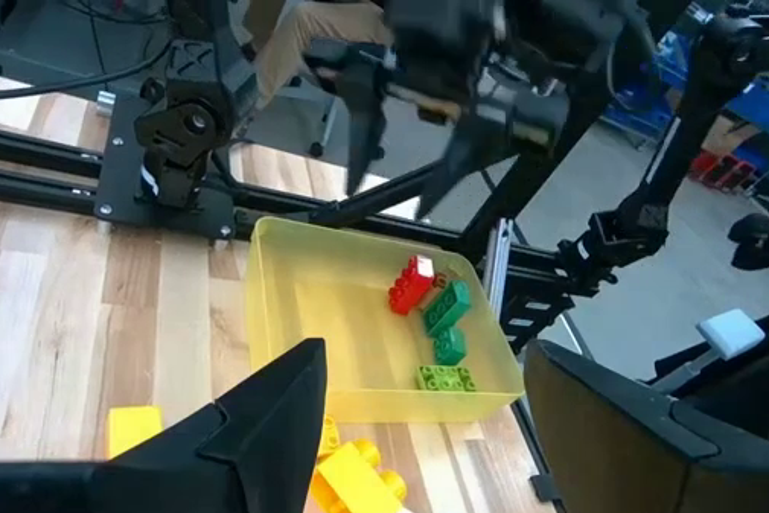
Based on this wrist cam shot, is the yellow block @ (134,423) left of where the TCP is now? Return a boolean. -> true
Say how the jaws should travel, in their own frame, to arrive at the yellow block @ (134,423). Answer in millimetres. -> 177 millimetres left; 145 millimetres down; 173 millimetres forward
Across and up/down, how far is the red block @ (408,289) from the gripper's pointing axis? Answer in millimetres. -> 12 millimetres right; 139 millimetres down
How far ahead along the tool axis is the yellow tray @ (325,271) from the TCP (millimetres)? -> 419 millimetres
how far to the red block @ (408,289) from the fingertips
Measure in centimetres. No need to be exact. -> 43 centimetres
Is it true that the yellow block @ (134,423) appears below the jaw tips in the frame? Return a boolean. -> true
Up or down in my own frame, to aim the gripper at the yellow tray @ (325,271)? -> down
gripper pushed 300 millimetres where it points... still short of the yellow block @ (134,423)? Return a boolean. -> false
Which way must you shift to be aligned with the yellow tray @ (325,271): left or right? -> left
